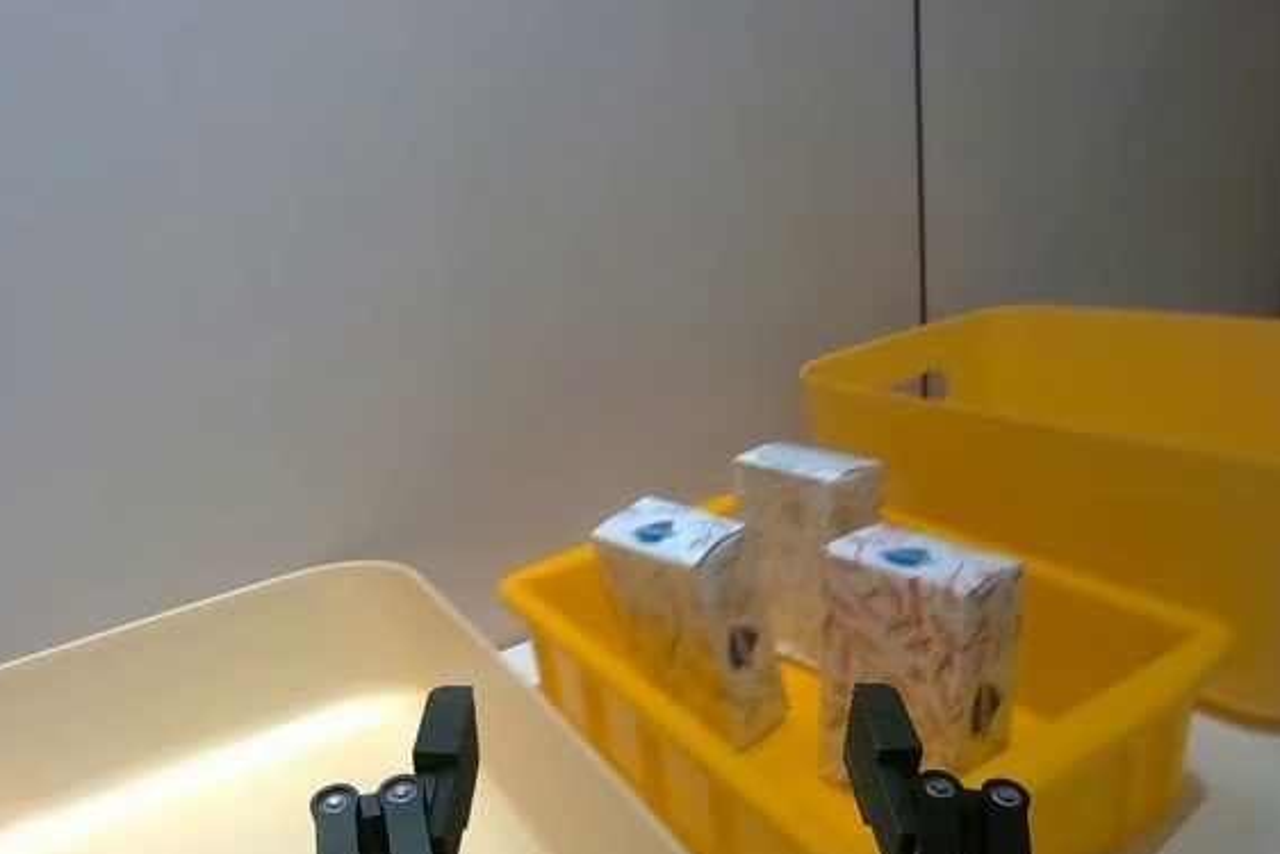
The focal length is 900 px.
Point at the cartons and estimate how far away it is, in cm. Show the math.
Location: (686, 613)
Endpoints: (653, 496), (746, 744)
Span in pixels = √((746 - 653)² + (744 - 496)²) = 265 px
True span ≈ 11.2 cm
Distance = focal length × true span / span in pixels = 900 × 11.2 / 265 = 38.0 cm
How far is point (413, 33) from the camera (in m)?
0.398
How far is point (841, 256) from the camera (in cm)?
55.3
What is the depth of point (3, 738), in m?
0.391
